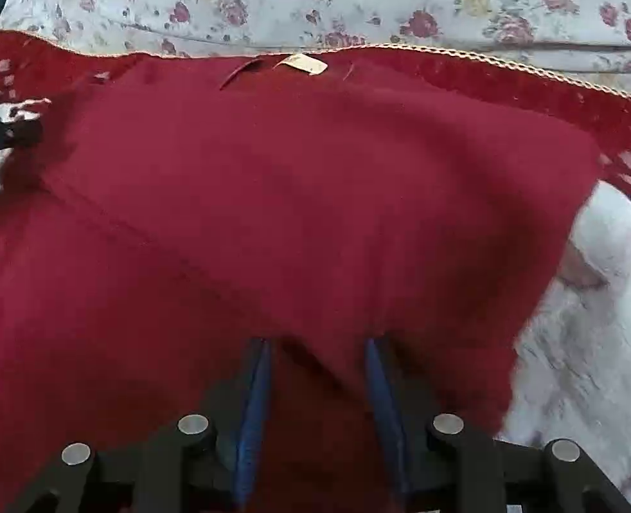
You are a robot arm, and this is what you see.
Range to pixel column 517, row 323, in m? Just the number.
0.121

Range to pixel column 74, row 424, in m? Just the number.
0.132

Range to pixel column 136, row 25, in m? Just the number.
0.389

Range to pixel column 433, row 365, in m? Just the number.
0.120

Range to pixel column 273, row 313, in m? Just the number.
0.141

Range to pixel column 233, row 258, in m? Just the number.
0.155

